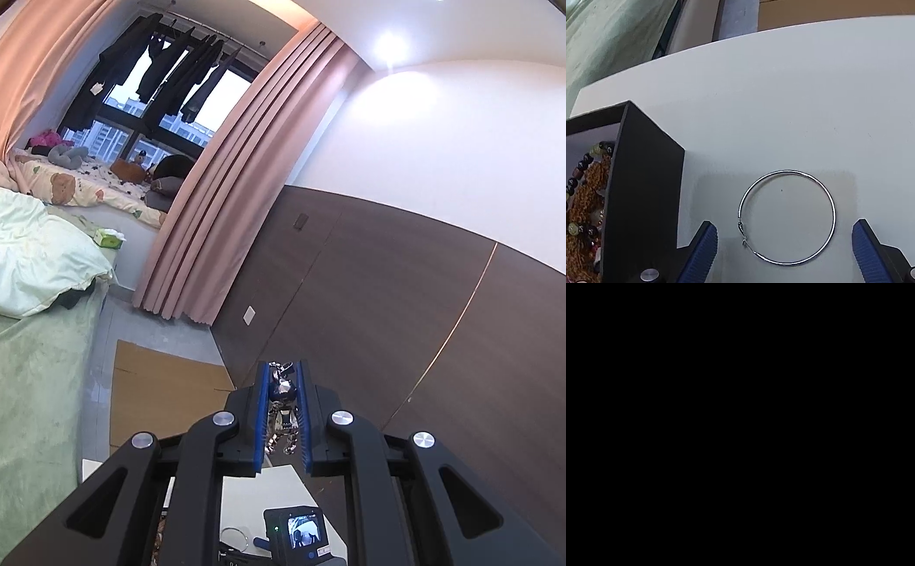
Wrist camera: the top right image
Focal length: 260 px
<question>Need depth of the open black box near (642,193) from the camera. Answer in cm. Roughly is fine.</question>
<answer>approximately 12 cm</answer>
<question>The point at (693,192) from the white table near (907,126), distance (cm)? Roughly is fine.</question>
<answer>approximately 13 cm</answer>
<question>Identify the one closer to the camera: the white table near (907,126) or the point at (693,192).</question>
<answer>the white table near (907,126)</answer>
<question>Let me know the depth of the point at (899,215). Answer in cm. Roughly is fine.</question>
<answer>approximately 11 cm</answer>
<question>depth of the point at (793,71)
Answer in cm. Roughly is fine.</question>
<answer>approximately 17 cm</answer>
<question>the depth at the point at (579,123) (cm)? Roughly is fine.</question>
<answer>approximately 14 cm</answer>
